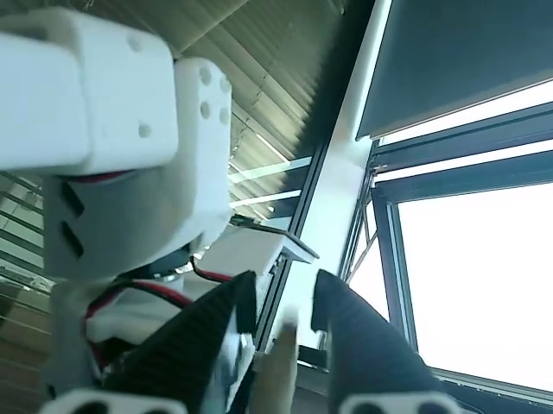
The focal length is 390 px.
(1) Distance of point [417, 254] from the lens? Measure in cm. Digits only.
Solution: 101
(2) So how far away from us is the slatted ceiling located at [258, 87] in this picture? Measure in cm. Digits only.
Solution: 84
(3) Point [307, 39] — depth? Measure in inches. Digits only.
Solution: 37
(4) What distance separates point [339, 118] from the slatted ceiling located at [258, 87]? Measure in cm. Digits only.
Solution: 25
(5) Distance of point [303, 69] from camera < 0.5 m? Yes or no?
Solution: No
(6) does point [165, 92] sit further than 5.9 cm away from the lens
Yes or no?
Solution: Yes
